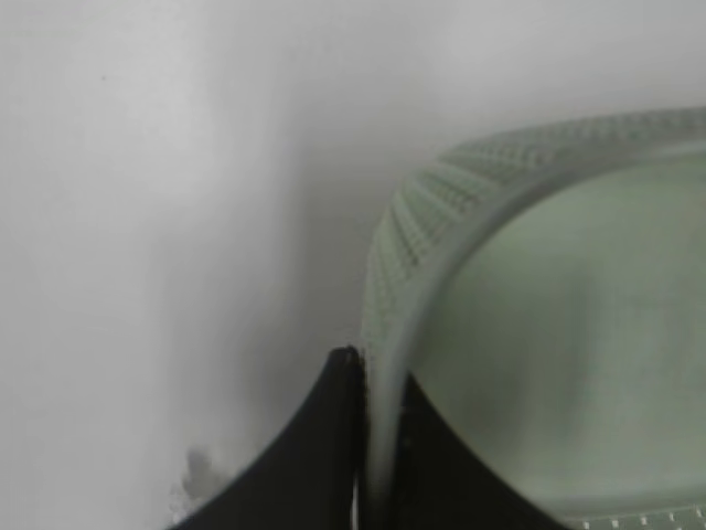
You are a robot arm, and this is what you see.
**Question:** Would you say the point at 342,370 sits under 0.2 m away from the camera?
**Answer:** Yes

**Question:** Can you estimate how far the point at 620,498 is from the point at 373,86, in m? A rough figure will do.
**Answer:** 0.17

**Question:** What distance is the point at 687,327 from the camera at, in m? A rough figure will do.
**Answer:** 0.18

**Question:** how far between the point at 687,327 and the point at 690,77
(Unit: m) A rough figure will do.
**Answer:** 0.09

